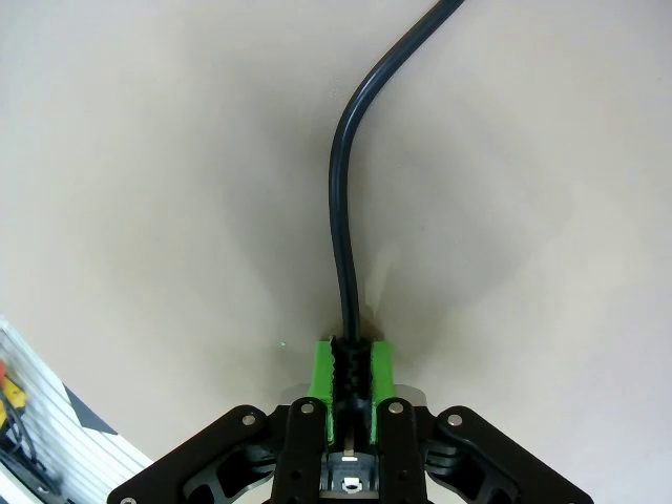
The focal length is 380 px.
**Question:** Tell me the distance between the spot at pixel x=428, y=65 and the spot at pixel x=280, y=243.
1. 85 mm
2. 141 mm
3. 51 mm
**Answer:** 1. 85 mm

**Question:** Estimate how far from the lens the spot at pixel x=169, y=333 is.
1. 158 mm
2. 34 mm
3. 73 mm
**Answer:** 1. 158 mm

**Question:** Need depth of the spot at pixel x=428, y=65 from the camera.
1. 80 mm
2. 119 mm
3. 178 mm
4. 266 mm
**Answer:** 2. 119 mm

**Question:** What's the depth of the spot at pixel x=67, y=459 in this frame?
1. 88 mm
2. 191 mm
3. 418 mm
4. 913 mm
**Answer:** 3. 418 mm

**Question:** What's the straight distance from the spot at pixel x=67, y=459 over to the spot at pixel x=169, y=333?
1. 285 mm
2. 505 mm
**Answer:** 2. 505 mm

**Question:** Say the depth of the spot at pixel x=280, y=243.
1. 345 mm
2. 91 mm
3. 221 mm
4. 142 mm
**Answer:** 4. 142 mm

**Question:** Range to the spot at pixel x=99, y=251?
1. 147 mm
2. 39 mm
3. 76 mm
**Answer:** 1. 147 mm

